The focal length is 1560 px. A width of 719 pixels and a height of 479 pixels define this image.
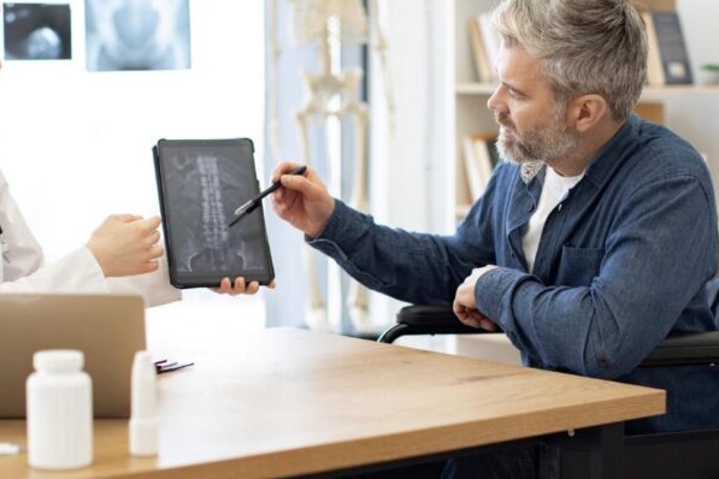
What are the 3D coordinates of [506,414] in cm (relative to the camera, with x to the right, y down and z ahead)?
(17, 20, 181)

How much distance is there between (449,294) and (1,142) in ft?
6.83

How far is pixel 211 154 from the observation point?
2.26 meters

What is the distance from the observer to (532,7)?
234 cm

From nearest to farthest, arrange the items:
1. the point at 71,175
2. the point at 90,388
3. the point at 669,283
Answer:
the point at 90,388 < the point at 669,283 < the point at 71,175

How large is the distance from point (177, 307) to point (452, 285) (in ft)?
7.67

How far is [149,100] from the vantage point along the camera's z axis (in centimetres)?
468

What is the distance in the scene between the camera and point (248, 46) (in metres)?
4.94

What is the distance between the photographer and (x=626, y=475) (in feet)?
6.96

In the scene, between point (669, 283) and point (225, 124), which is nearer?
point (669, 283)

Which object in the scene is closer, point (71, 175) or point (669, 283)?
point (669, 283)

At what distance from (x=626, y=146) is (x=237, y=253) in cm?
61

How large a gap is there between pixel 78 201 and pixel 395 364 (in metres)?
2.52

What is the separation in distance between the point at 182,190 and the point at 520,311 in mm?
513

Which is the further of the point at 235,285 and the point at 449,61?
the point at 449,61

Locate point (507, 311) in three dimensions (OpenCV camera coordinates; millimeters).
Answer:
(213, 103, 2246)

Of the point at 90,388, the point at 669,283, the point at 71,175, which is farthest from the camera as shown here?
the point at 71,175

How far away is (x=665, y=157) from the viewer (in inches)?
90.0

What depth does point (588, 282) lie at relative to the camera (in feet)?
7.61

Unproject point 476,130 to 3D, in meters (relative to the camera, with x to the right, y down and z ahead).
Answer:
(0.37, -0.34, 4.91)

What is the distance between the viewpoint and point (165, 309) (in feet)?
15.5

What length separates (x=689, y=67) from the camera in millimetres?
4479

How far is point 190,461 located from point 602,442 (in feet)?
2.01
